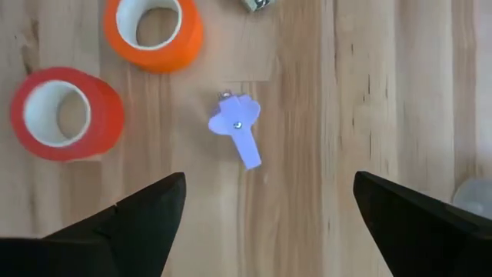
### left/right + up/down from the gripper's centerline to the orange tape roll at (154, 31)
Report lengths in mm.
83 mm to the left, then 66 mm up

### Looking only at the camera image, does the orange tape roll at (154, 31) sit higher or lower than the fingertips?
higher

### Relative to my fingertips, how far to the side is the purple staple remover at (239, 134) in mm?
18 mm to the left

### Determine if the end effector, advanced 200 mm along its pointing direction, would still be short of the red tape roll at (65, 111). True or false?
false

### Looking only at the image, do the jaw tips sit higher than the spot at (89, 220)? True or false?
true

